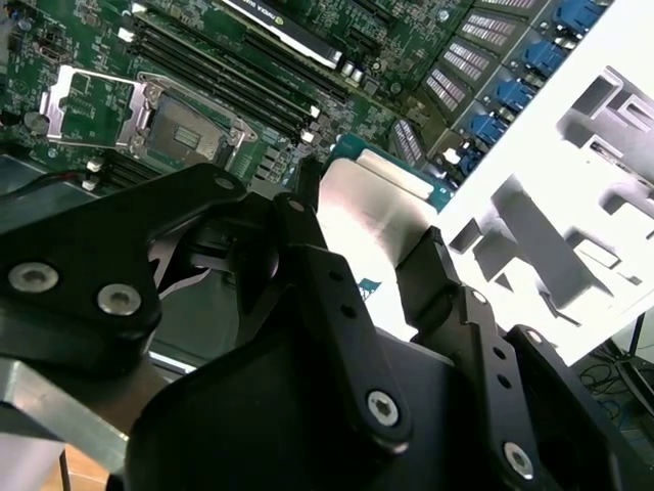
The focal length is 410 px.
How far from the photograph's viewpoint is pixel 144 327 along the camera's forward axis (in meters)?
0.065

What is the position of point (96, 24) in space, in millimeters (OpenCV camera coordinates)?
(-165, -157, 288)

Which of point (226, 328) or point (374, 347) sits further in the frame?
point (226, 328)

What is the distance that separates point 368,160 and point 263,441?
0.378ft

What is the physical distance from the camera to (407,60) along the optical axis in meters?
0.300

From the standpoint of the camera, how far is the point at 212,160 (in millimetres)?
344

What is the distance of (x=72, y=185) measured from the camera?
0.338 meters

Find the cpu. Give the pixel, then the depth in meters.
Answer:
(376, 205), 0.152 meters

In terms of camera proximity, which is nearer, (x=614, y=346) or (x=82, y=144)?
(x=82, y=144)

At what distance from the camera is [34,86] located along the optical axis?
31.3cm

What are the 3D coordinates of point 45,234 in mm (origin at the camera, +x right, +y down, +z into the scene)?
(-50, -1, 72)

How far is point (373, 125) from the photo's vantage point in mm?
329

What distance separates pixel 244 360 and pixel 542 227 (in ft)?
1.097

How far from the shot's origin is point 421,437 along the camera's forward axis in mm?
71

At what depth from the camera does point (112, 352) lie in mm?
63

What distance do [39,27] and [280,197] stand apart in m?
0.295

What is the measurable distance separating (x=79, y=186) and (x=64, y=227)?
314 mm

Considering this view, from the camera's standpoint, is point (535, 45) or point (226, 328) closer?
point (535, 45)
